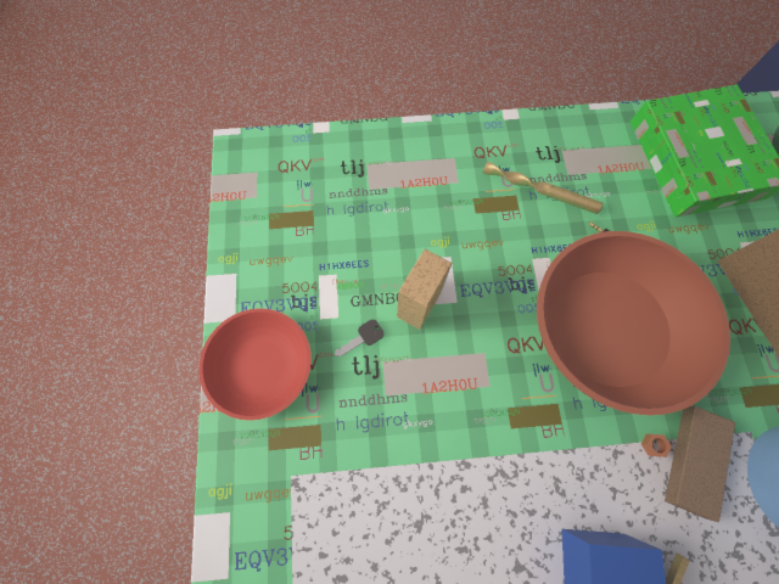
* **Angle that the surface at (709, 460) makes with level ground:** 0°
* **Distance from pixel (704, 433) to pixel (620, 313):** 10.5 cm
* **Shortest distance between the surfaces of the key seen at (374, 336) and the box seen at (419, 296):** 1.6 cm
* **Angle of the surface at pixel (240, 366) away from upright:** 89°
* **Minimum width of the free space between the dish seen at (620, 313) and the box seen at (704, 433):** 1.8 cm
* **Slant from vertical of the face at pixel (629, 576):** 90°
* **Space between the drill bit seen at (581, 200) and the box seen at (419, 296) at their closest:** 12.4 cm
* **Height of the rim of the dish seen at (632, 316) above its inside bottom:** 3.4 cm
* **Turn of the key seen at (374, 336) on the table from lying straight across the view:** 33°
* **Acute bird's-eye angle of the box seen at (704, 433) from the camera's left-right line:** 67°
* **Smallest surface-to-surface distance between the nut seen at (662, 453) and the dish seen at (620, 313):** 2.5 cm
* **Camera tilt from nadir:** 18°
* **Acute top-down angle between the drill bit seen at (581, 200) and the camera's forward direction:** 67°
